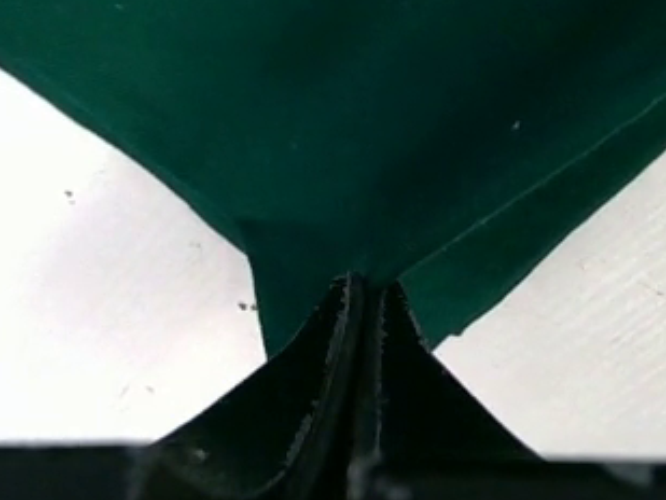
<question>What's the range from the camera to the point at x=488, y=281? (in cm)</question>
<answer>20.3 cm.</answer>
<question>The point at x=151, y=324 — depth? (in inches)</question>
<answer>8.9 in.</answer>
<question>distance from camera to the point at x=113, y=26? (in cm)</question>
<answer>18.0 cm.</answer>
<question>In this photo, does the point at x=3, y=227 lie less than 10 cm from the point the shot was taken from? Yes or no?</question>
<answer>No.</answer>
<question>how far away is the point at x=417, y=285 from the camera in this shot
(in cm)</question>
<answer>20.4 cm.</answer>
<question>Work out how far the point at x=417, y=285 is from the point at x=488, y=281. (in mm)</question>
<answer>17 mm.</answer>
